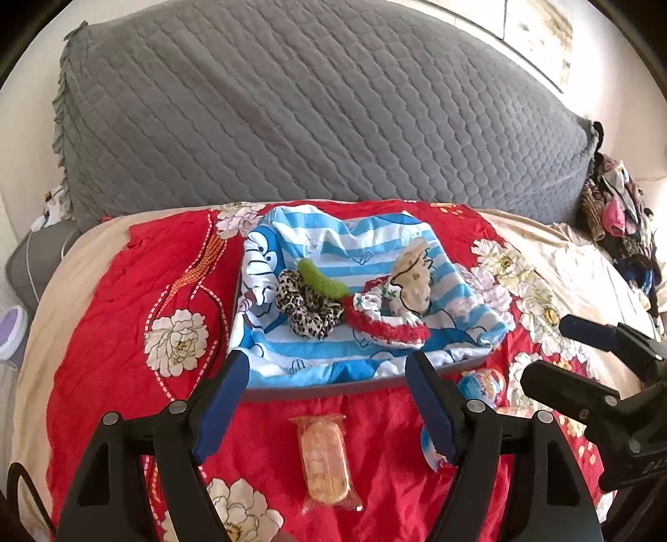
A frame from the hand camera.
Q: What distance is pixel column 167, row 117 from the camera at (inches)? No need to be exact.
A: about 15 in
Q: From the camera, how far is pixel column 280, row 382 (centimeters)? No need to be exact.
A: about 22 cm
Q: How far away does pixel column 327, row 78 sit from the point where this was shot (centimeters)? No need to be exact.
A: about 42 cm
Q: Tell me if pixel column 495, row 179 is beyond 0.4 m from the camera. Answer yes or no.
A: yes
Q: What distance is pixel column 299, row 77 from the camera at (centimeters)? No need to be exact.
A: about 41 cm
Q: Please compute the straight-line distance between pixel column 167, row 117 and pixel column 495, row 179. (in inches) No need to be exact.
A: about 37 in
